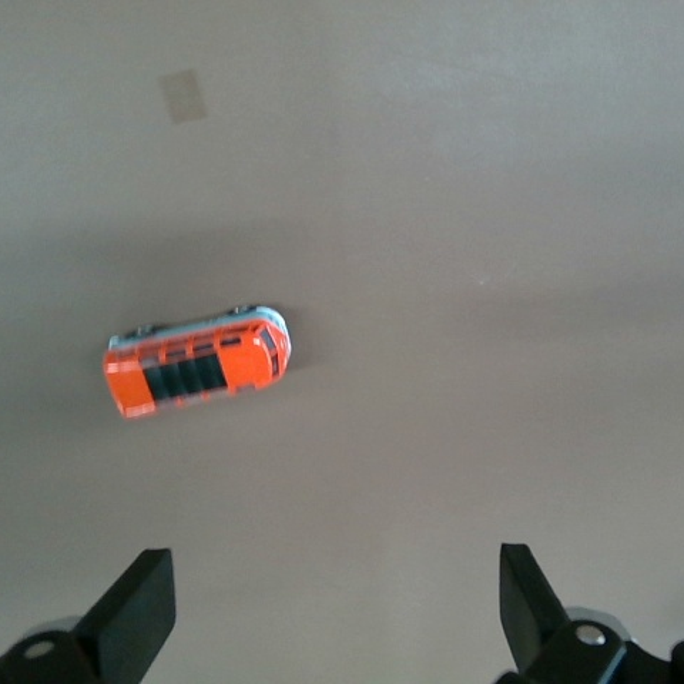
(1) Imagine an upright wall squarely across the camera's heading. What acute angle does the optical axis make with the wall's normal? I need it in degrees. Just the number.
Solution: 70
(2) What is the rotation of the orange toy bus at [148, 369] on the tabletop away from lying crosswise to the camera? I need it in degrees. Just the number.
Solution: 13
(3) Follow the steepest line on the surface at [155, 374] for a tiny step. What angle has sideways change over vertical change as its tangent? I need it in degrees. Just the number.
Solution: 86
